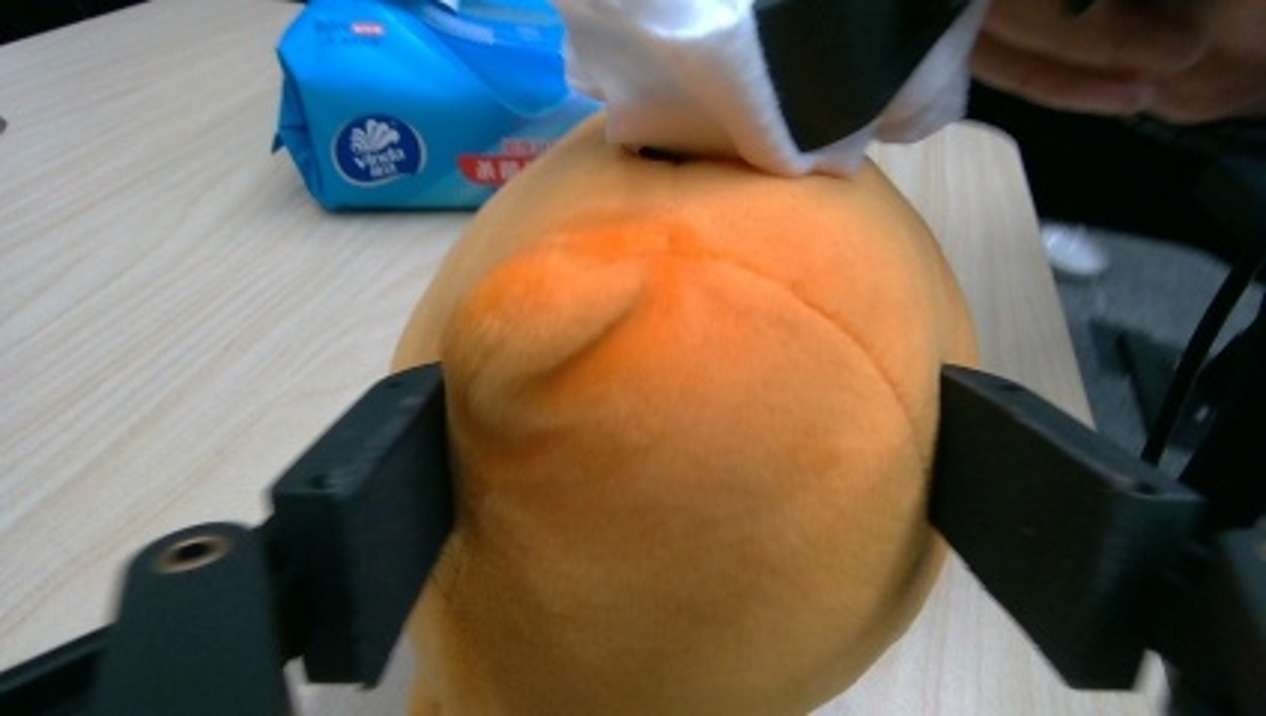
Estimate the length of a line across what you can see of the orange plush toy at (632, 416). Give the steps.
Actual size ~ 6.1 cm
Endpoints: (449, 416), (936, 416)
Size in the image = 936 - 449 = 487 px
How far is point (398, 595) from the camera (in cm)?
7.1
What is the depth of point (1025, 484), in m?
0.07
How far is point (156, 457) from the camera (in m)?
0.19
